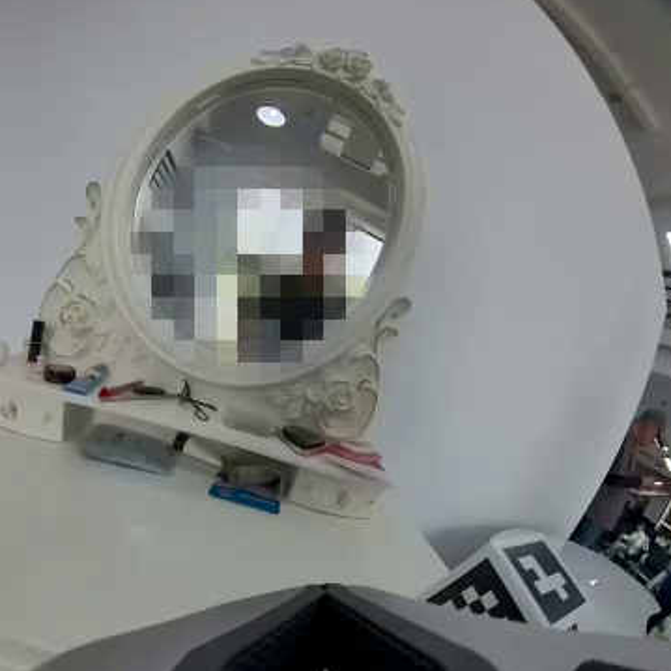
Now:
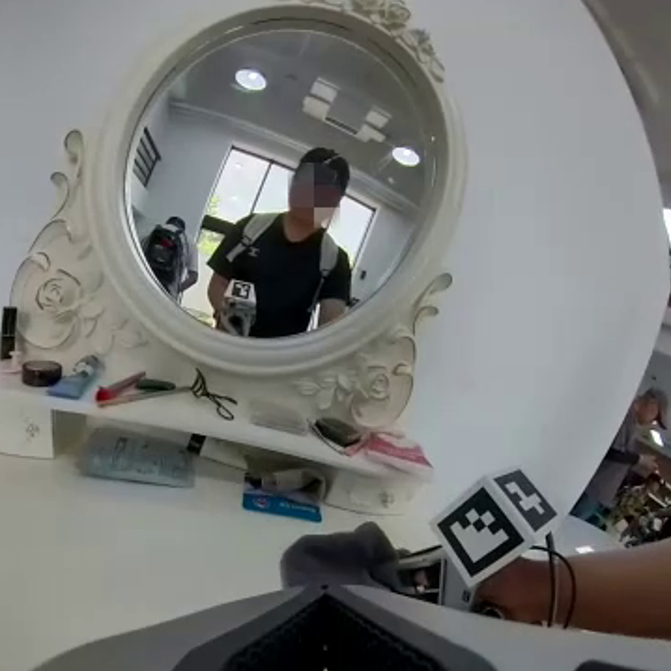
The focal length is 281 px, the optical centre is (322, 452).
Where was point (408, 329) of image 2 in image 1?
[369, 349]
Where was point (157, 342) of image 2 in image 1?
[154, 357]
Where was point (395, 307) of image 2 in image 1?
[357, 328]
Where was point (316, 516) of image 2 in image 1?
[275, 509]
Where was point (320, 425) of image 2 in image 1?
[286, 430]
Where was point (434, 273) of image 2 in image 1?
[393, 297]
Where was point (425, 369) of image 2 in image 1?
[393, 387]
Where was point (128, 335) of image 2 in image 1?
[131, 349]
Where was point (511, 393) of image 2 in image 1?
[486, 411]
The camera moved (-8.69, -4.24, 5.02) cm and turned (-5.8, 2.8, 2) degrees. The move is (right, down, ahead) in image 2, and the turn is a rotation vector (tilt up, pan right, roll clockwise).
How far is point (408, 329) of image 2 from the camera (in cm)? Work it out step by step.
Same point in image 1: (369, 349)
Lens distortion: too large to triangulate
Depth: about 43.9 cm
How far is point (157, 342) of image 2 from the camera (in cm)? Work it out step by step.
Same point in image 1: (154, 357)
Lens distortion: too large to triangulate
Depth: about 34.7 cm
